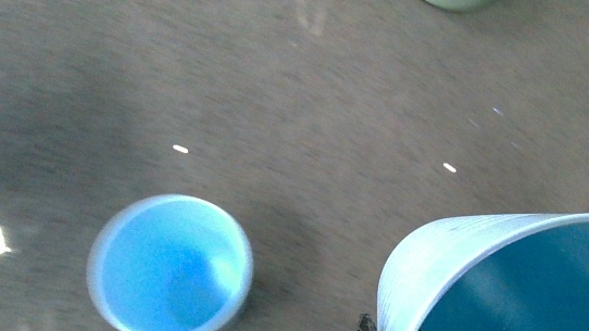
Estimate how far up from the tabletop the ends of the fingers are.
8.1 in

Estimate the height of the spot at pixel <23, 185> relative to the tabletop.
0.0 in

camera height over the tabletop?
12.0 in

